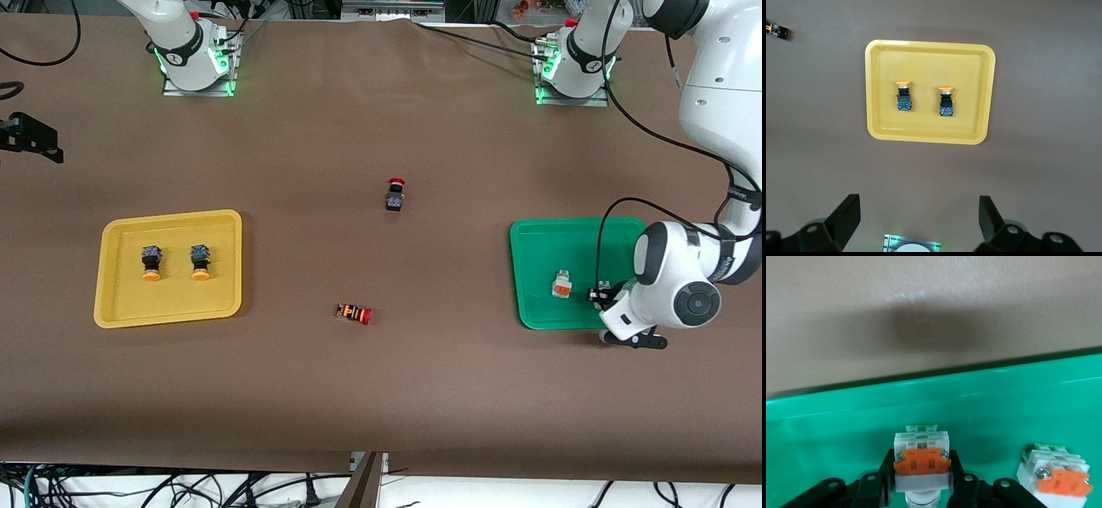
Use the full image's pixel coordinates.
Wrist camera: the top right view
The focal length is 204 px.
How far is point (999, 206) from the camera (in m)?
0.65
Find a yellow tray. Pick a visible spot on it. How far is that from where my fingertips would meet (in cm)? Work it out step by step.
Where the fingertips would meet: pixel (921, 200), depth ≈ 16.4 cm
Yellow tray: pixel (930, 53), depth ≈ 54.2 cm
Forward = object depth − fingertip depth = 54.2 − 16.4 = 37.8 cm
Right of the fingertips ≈ -0.1 cm
Down from the fingertips ≈ -25.5 cm
Total distance = √(forward² + right² + down²) = √(37.8² + (-0.1)² + (-25.5)²) = 45.6 cm
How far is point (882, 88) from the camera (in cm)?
56.8
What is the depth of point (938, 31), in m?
0.53
